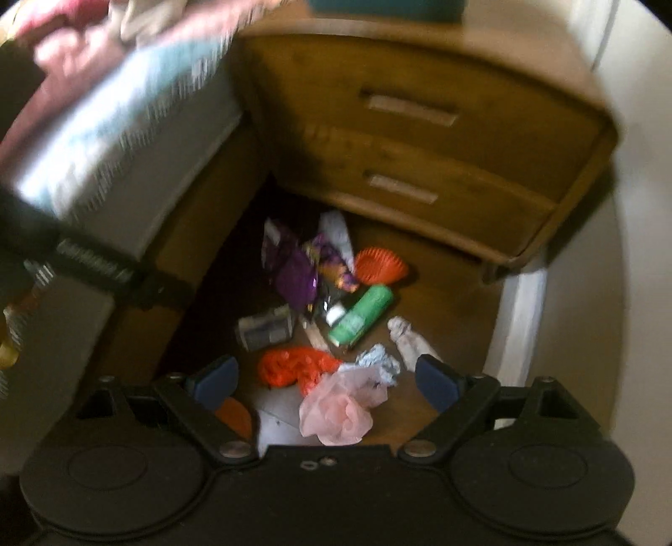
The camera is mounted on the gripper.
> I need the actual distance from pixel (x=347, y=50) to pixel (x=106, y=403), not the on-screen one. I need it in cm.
36.7 centimetres.
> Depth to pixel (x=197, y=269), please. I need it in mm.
480 millimetres.
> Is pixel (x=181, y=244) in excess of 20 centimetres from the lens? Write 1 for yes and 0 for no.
1
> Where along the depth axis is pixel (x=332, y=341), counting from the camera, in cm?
56.6 centimetres.
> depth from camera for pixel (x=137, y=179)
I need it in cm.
29.4 centimetres.
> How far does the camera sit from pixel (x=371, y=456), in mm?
56 millimetres.
